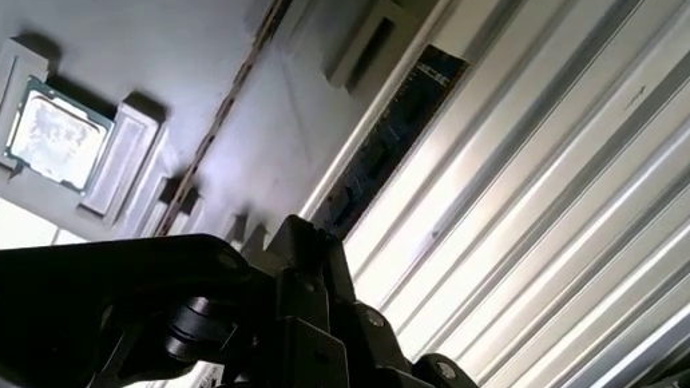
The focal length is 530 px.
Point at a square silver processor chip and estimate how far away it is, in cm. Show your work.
Position in the image: (59, 135)
Opposite edges: (16, 116), (100, 154)
Size in the image = √((100 − 16)² + (154 − 116)²) = 92 px
Physical size ≈ 3.6 cm
Depth = focal length × physical size ÷ size in the image = 530 × 3.6 ÷ 92 = 20.7 cm
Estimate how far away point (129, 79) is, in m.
0.219
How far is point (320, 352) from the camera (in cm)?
9.2
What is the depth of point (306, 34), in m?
0.210
